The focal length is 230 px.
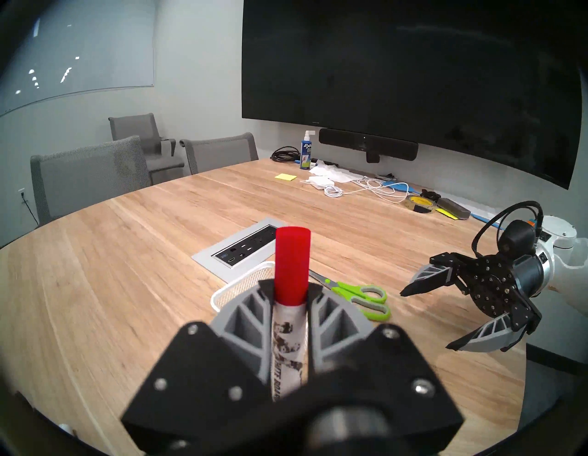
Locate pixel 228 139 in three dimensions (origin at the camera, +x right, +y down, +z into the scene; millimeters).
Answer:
(-332, -453, 1130)

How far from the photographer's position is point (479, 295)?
0.832 ft

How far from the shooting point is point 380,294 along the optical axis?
1.264 feet

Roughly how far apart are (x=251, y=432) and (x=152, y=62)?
110.63 inches

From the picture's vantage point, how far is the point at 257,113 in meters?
1.275

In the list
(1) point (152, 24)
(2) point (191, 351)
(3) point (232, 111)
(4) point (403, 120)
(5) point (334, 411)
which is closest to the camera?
(5) point (334, 411)

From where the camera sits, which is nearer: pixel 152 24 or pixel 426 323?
pixel 426 323

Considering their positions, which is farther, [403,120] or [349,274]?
[403,120]

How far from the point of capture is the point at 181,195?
728 mm

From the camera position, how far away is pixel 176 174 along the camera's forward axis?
7.032 ft

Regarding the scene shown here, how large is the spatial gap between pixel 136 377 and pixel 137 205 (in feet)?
1.832

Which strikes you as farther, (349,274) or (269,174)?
(269,174)

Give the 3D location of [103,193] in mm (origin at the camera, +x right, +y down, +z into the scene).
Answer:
(-734, -128, 768)

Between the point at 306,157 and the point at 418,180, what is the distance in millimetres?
556

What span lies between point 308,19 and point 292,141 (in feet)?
2.091

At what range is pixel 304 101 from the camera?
3.574ft

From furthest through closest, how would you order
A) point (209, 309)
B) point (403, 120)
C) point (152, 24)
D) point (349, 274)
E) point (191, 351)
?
point (152, 24), point (403, 120), point (349, 274), point (209, 309), point (191, 351)

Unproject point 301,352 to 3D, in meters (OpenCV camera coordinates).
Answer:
(0.005, 0.066, 0.113)

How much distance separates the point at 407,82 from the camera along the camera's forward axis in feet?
2.649

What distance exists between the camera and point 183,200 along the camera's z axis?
68.9 cm

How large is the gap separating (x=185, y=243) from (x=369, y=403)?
0.510 m

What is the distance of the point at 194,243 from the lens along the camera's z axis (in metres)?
0.493

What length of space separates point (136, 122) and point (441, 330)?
8.584ft
